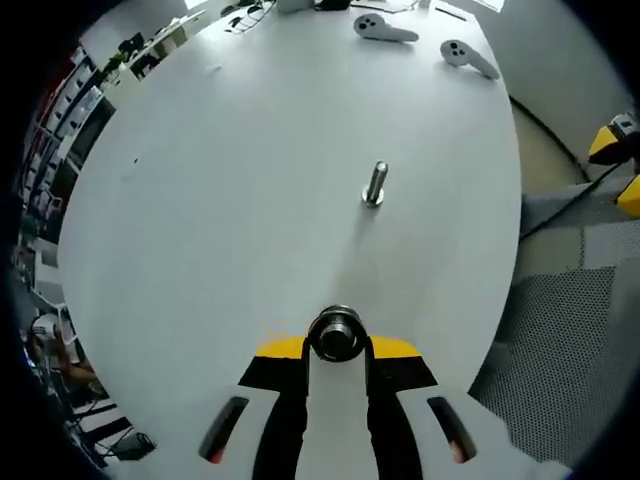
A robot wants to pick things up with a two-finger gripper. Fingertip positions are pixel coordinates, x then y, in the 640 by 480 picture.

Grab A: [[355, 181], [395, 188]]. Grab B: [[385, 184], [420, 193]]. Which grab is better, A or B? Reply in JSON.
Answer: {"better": "A", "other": "finger_hits_object"}

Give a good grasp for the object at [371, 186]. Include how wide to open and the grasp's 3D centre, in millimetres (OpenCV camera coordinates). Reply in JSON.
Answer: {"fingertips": [[358, 177], [394, 189]], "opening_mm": 31, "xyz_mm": [35, -51, 168]}

